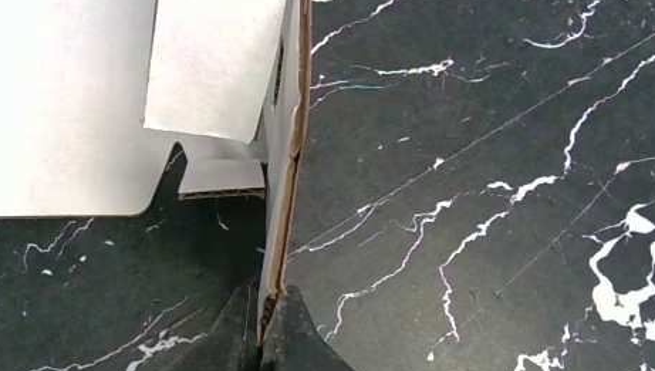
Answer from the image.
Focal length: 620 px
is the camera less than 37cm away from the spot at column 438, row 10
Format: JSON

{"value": true}

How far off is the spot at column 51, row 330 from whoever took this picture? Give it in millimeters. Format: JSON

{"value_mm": 145}

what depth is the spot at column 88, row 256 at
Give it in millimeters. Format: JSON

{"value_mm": 155}

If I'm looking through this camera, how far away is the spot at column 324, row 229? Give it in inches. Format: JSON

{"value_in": 6.8}

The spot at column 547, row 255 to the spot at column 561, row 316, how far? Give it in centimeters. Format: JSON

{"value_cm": 1.8}

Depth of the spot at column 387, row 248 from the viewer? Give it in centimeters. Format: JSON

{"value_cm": 17.3}

